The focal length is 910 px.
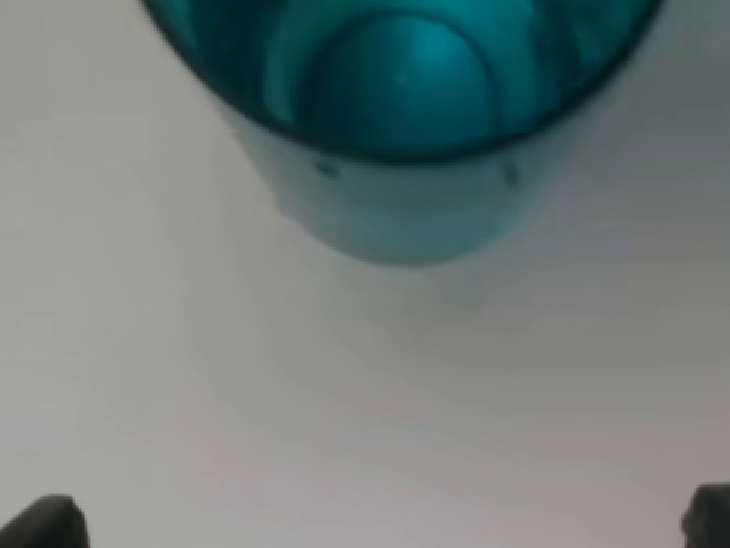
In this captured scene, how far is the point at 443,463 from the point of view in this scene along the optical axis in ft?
0.65

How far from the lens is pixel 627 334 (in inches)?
7.97

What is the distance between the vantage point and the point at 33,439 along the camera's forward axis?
204 mm

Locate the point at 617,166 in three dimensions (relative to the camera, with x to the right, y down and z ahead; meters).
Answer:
(0.056, -0.024, 0.207)

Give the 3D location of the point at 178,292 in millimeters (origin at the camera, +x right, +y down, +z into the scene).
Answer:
(-42, 4, 205)

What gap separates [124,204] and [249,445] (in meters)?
0.06

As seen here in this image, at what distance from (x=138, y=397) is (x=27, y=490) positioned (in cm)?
3.2

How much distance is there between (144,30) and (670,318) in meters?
0.14

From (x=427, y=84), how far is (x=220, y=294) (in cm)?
6.8

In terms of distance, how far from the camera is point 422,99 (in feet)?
0.70

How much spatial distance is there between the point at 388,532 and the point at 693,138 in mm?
110

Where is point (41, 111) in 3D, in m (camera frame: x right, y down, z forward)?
(-0.075, -0.038, 0.212)

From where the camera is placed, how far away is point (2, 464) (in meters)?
0.20

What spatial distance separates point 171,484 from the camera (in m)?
0.20

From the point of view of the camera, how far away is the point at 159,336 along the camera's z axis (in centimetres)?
20.5

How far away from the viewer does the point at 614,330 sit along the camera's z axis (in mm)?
203

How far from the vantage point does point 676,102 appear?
8.15 inches

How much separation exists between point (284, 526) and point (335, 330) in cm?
4.4
